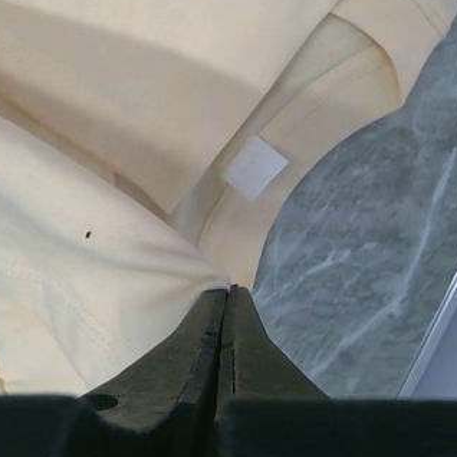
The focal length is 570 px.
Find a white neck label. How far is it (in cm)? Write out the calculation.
Location: (253, 165)
Edge pixels: (237, 188), (272, 146)
Size in the image = √((272 − 237)² + (188 − 146)²) = 55 px
Physical size ≈ 2.4 cm
Distance = focal length × physical size ÷ size in the image = 570 × 2.4 ÷ 55 = 24.9 cm
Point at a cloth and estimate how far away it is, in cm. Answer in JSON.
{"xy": [63, 104], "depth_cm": 22.9}
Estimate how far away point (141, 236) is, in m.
0.164
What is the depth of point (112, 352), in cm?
18.4
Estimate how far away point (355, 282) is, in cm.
31.6
